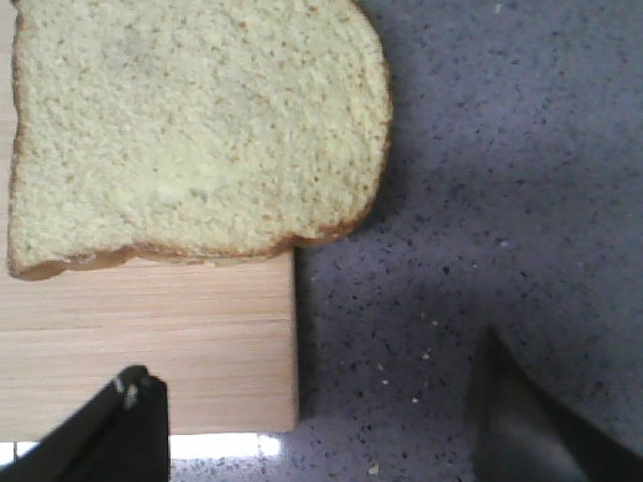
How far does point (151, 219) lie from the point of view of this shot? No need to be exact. That's 221 mm.
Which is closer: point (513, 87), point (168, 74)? Point (168, 74) sits closer.
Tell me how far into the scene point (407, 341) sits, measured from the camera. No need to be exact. About 248 mm from the camera.
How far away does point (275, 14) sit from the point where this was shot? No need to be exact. Maybe 231 mm.
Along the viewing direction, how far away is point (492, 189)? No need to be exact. The depth is 258 mm.
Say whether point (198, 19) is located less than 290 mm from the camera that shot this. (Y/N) Y
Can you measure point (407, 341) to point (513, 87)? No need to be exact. Around 118 mm, point to point.
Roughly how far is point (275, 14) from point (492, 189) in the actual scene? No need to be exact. Approximately 113 mm.
